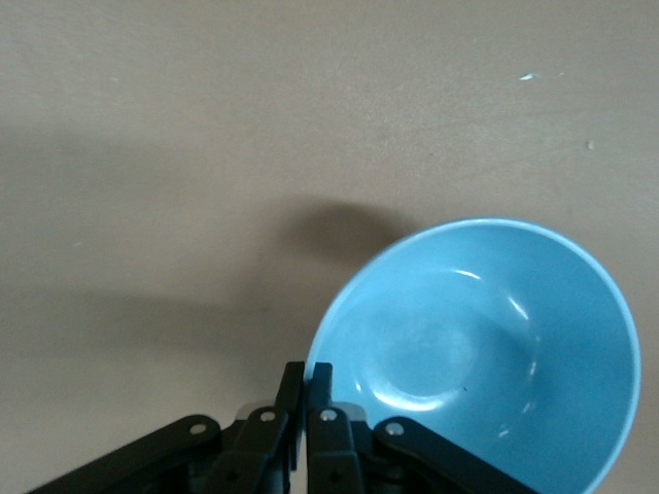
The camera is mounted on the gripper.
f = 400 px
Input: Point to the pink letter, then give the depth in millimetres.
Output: pink letter not found
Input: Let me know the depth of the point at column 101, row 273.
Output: 195 mm
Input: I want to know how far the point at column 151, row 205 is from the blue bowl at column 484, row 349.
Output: 173 mm
